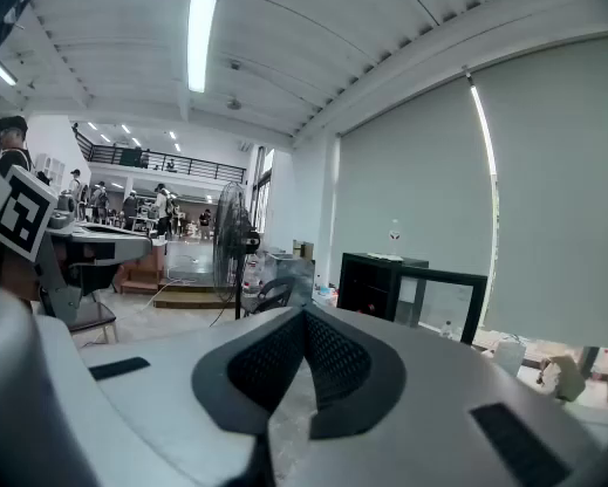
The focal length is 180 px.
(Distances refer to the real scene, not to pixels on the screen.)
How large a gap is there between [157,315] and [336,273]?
7.443 ft

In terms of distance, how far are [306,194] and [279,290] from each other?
1586mm

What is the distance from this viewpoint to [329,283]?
8.068 ft

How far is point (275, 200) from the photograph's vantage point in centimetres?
412.9

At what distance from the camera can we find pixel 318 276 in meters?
2.374

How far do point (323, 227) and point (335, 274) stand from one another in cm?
65.2

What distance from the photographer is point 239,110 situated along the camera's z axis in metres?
2.430

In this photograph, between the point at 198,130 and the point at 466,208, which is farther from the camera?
the point at 198,130

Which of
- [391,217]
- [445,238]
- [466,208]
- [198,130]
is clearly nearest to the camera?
[466,208]

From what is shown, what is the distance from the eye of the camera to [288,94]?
1997mm

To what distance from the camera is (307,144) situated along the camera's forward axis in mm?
2892

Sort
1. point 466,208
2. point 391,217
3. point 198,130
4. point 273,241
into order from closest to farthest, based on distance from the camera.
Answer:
1. point 466,208
2. point 391,217
3. point 198,130
4. point 273,241

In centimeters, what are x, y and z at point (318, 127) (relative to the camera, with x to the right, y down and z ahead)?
(22.3, -185.5, 245.5)

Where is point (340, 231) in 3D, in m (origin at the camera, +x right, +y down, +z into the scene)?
(0.483, -0.160, 2.314)

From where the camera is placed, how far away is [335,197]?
2.437 meters

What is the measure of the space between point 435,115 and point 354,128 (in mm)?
1219

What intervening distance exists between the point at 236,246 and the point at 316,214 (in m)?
1.524

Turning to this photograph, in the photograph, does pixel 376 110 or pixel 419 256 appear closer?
pixel 419 256

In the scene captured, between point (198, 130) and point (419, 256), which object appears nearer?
point (419, 256)

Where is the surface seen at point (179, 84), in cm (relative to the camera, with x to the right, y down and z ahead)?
(-177.6, -215.3, 158.1)

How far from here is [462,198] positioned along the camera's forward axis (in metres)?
1.024

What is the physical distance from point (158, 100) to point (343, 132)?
3.238 meters

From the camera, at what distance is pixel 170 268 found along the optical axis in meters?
2.591
